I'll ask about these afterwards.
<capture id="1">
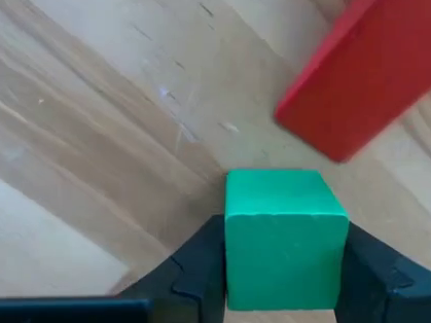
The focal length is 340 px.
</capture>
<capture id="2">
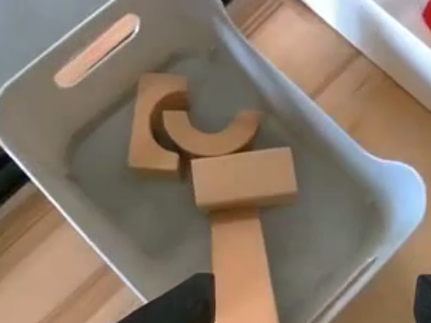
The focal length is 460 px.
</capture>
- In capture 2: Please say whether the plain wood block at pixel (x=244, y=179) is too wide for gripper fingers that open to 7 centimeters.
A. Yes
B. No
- B
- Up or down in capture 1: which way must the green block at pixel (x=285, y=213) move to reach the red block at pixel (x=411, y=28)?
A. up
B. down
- A
